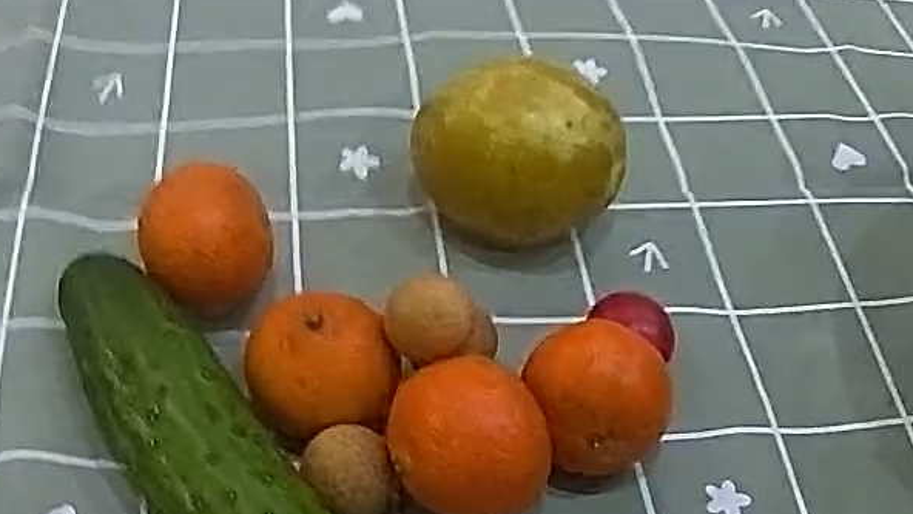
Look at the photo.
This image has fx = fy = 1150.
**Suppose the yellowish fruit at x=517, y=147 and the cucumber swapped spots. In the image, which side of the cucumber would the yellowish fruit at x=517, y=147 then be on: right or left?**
left

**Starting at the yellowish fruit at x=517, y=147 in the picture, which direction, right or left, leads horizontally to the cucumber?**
left

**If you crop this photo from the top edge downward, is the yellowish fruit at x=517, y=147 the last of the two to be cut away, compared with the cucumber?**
no

